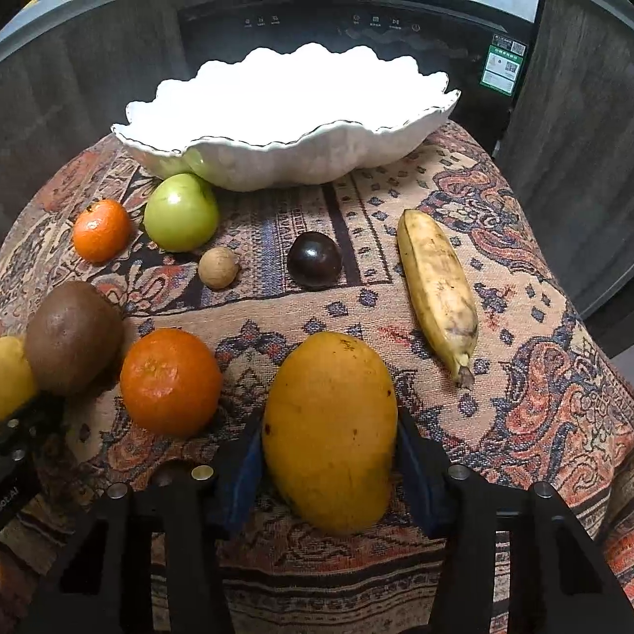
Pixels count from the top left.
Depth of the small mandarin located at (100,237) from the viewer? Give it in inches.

It's roughly 6.0 inches from the lens.

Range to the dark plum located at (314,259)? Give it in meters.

It's roughly 0.143 meters from the lens.

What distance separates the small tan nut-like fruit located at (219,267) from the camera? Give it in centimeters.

Depth: 14.6 centimeters.

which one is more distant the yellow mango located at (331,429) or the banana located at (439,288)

The banana lies farther out.

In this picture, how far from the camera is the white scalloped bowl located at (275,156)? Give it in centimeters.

That's 13.1 centimeters.

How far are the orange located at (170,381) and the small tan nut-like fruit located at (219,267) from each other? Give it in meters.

Straight line: 0.069 meters.

